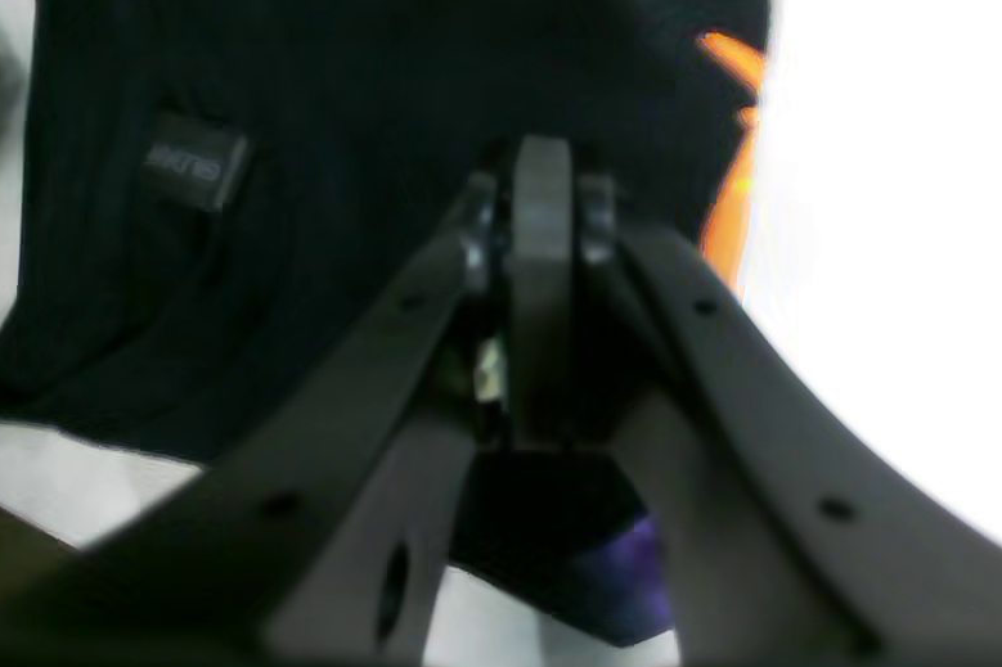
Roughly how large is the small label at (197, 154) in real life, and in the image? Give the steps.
Physical size ≈ 2.6 cm
Edge pixels: (180, 200), (209, 123)
Size in the image = √((209 − 180)² + (200 − 123)²) = 82 px
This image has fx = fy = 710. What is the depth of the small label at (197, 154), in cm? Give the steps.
Depth = focal length × physical size ÷ size in the image = 710 × 2.6 ÷ 82 = 22.5 cm
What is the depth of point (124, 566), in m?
0.051
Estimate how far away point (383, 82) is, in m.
0.208
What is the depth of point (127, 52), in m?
0.233
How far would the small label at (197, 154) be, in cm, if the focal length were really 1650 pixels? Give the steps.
Depth = focal length × physical size ÷ size in the image = 1650 × 2.6 ÷ 82 = 52.3 cm
